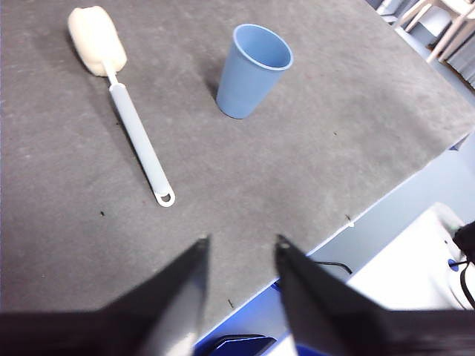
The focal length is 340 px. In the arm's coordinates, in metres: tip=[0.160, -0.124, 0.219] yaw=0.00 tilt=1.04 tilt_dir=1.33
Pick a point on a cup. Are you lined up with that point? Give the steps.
Cup: pixel (264, 48)
Spot straight below the gripper: (155, 346)
Gap right in the image: about 0.085 m
Gap up in the image: about 0.369 m
Image right, in the arm's axes = (cos(yaw), sin(yaw)) = (cos(0.00), sin(0.00)) = (1.000, 0.000)
Image up, in the arm's axes = (-sin(yaw), cos(yaw)) = (0.000, 1.000)
Move = gap right * image right + gap up * image up = 0.085 * (1.000, 0.000) + 0.369 * (0.000, 1.000) = (0.085, 0.369) m
New position = tip + move = (0.160, -0.124) + (0.085, 0.369) = (0.245, 0.245) m
Distance to move = sqrt(0.085^2 + 0.369^2) = 0.379 m
Lined up (within 0.02 m)? 0.379 >= 0.02, so no
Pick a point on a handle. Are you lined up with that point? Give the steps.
Handle: pixel (147, 156)
Spot straight below the gripper: (155, 346)
Gap right in the image: about -0.039 m
Gap up in the image: about 0.189 m
Image right, in the arm's axes = (cos(yaw), sin(yaw)) = (cos(0.00), sin(0.00)) = (1.000, 0.000)
Image up, in the arm's axes = (-sin(yaw), cos(yaw)) = (0.000, 1.000)
Move = gap right * image right + gap up * image up = -0.039 * (1.000, 0.000) + 0.189 * (0.000, 1.000) = (-0.039, 0.189) m
New position = tip + move = (0.160, -0.124) + (-0.039, 0.189) = (0.121, 0.065) m
Distance to move = sqrt((-0.039)^2 + 0.189^2) = 0.193 m
Lined up (within 0.02 m)? 0.193 >= 0.02, so no
